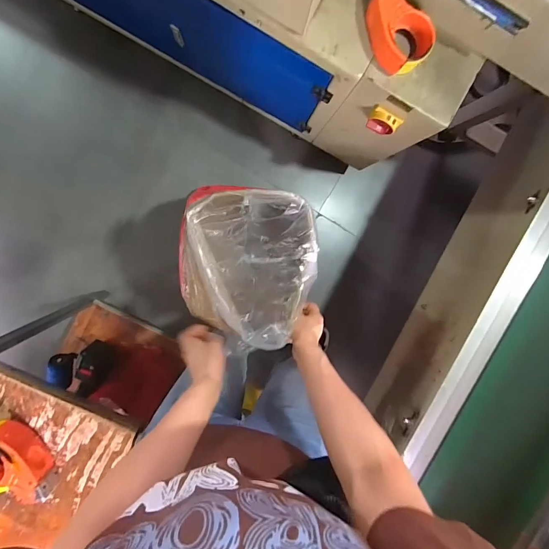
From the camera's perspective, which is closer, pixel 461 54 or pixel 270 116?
pixel 461 54

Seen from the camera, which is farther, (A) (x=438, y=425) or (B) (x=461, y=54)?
(A) (x=438, y=425)

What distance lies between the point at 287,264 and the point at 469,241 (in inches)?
22.04

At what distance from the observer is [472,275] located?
77.3 centimetres

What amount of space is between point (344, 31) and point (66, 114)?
1155 mm

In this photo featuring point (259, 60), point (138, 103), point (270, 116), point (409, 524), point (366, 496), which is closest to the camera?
point (409, 524)

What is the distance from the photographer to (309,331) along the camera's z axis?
1.847 ft

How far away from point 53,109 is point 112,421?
3.943 ft

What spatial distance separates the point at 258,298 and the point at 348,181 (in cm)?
87.2

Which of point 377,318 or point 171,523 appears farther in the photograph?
point 377,318

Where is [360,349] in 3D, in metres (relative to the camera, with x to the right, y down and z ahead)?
(0.341, 0.298, 1.322)

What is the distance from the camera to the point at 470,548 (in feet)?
0.93

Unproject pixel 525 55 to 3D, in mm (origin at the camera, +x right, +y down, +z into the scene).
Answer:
(455, -397, 584)

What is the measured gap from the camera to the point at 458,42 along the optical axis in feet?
2.00

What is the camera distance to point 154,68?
1127 mm

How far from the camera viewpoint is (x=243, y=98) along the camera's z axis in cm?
110.2

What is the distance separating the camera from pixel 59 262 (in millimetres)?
1431

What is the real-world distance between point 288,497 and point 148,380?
952 mm

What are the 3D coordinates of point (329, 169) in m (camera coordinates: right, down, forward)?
(0.215, -0.413, 1.275)

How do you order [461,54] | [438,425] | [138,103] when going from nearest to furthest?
1. [461,54]
2. [438,425]
3. [138,103]

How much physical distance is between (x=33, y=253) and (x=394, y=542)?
1628 millimetres

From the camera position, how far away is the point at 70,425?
65.8 cm

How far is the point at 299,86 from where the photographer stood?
102.1cm
